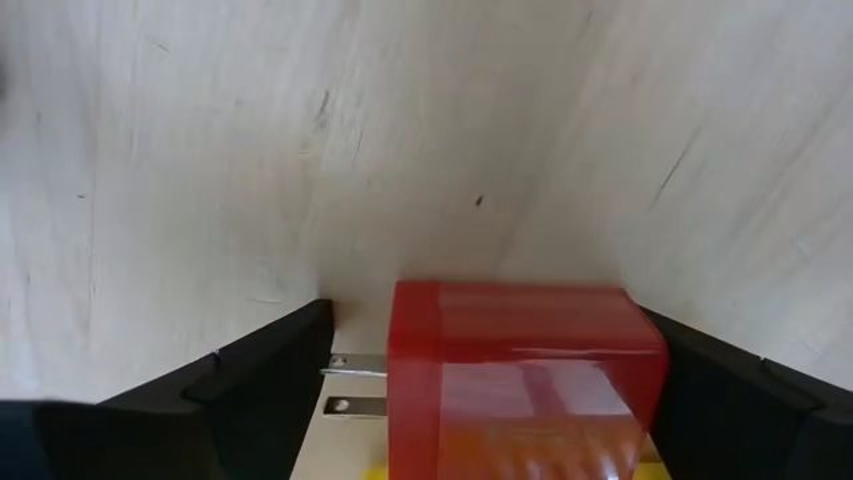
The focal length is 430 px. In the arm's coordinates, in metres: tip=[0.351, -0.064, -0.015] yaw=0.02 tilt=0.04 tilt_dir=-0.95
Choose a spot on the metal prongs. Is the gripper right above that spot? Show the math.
Metal prongs: pixel (363, 407)
Spot straight below the gripper: (470, 320)
Error right in the image ≈ -0.027 m
Error up in the image ≈ -0.021 m
Image right, in the arm's axes = (cos(yaw), sin(yaw)) = (cos(0.02), sin(0.02)) = (1.000, 0.020)
Image up, in the arm's axes = (-sin(yaw), cos(yaw)) = (-0.020, 1.000)
Move = error right × image right + error up × image up = -0.027 × (1.000, 0.020) + (-0.021) × (-0.020, 1.000) = (-0.027, -0.022) m
Goal = tip + move = (0.351, -0.064) + (-0.027, -0.022) = (0.324, -0.086) m
Length of the move = √((-0.027)² + (-0.022)²) = 0.035 m
Lined up (within 0.02 m)? 0.035 ≥ 0.02, so no
